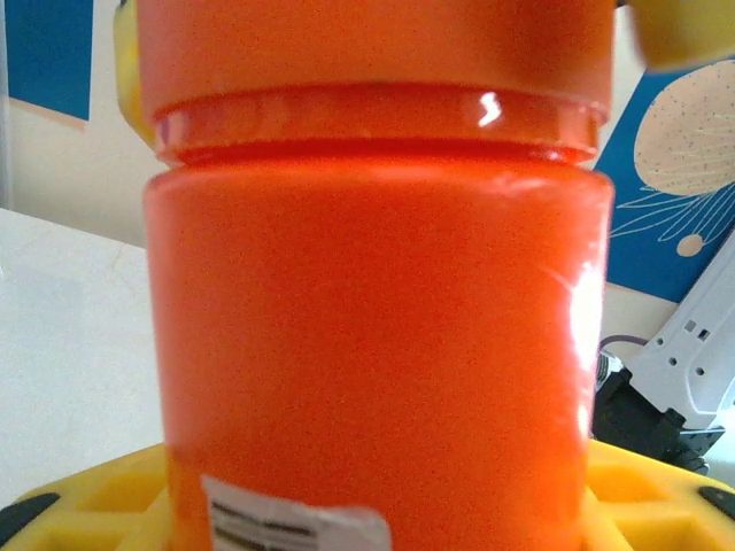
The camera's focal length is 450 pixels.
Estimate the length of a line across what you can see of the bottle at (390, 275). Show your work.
Actual size ≈ 5.6 cm
Edges: (151, 275), (604, 275)
Size in pixels = 604 − 151 = 453 px
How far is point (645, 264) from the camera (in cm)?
64.3
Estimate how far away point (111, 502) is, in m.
0.066
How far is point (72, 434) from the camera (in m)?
0.338
